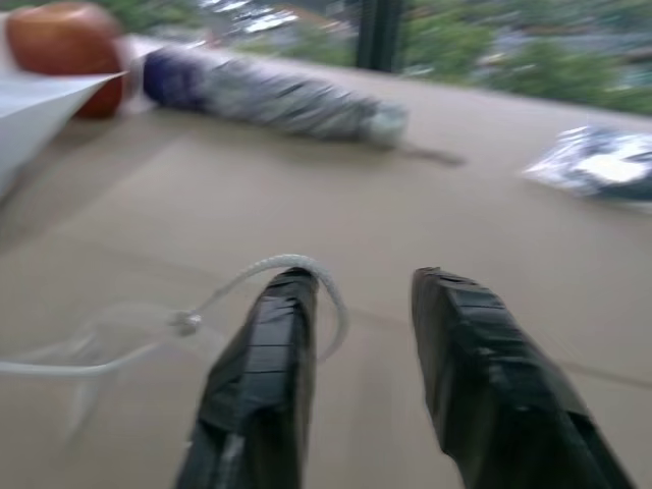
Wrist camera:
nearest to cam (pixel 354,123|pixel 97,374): Pixel 97,374
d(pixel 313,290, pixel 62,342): 123 millimeters
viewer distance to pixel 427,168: 303 millimeters
